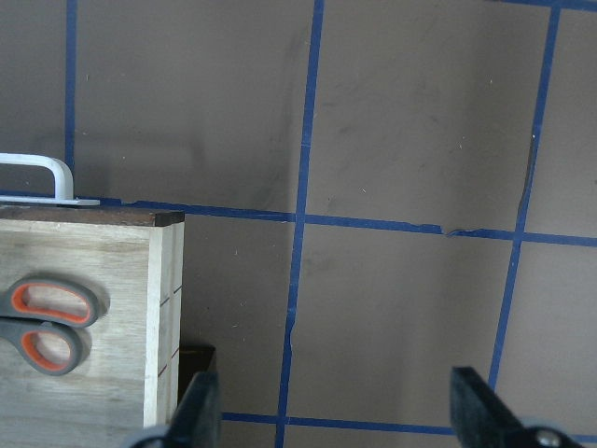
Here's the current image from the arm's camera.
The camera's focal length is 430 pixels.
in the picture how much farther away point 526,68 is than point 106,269 9.0cm.
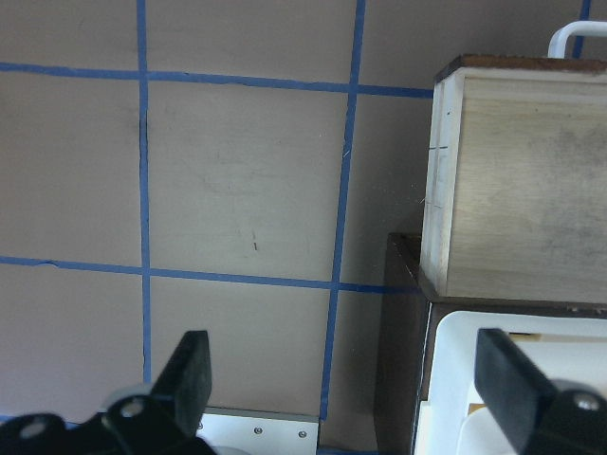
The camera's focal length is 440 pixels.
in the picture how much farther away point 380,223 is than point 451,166 16.7cm.
